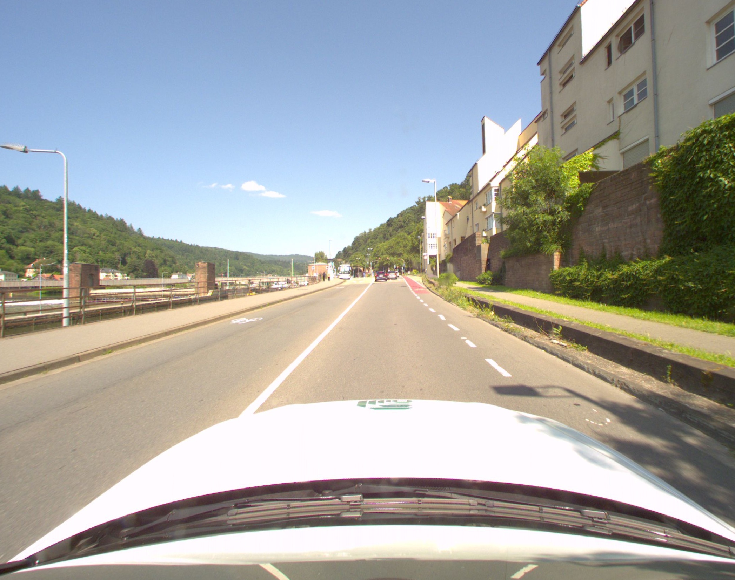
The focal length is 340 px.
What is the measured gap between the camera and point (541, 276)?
16549mm

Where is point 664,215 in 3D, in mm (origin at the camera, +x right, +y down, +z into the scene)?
(8751, -2171, 9589)

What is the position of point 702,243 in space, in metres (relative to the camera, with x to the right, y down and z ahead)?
(9.08, -1.24, 8.82)

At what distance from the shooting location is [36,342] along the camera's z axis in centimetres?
783

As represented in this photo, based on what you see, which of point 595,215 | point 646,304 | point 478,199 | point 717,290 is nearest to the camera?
point 717,290

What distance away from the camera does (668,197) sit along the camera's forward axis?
923 cm

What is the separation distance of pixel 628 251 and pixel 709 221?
3.38 m

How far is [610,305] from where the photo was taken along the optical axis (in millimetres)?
10799

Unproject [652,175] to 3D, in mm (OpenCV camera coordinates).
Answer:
(8525, -3392, 9667)

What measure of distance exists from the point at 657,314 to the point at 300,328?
30.4 feet

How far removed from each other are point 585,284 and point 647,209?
3.10m

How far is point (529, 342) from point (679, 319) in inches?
147

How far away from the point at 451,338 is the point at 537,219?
9.79 metres

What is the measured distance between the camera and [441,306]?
14.8 m

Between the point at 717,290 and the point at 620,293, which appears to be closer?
the point at 717,290

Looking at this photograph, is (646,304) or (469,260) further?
(469,260)

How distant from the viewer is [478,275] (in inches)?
1116

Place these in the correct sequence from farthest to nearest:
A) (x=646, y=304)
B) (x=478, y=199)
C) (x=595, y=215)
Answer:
(x=478, y=199)
(x=595, y=215)
(x=646, y=304)

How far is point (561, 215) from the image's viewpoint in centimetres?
1440

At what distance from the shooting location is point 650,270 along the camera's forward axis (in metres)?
9.29

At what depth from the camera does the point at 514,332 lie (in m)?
8.09

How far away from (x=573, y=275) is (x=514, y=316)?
580cm

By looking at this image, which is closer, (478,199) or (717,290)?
(717,290)
